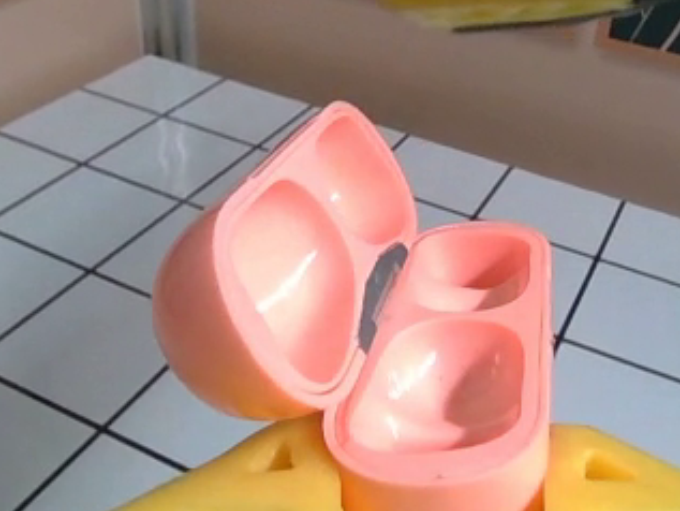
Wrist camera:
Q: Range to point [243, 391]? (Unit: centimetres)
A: 8 centimetres
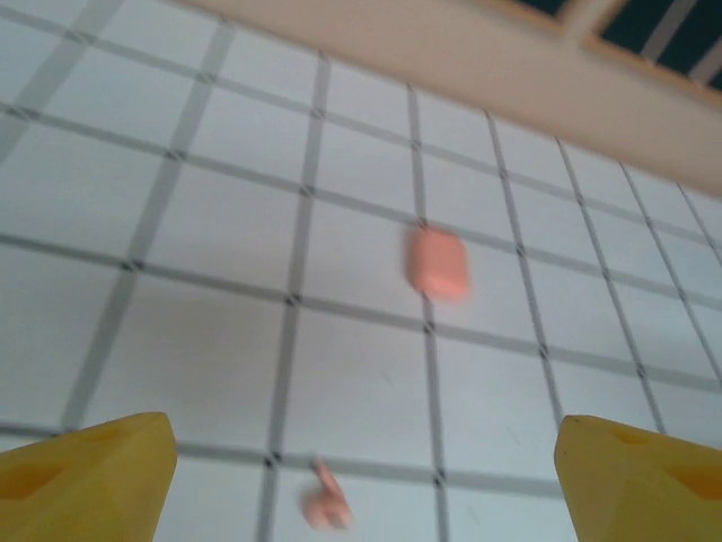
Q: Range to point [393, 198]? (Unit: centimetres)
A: 38 centimetres
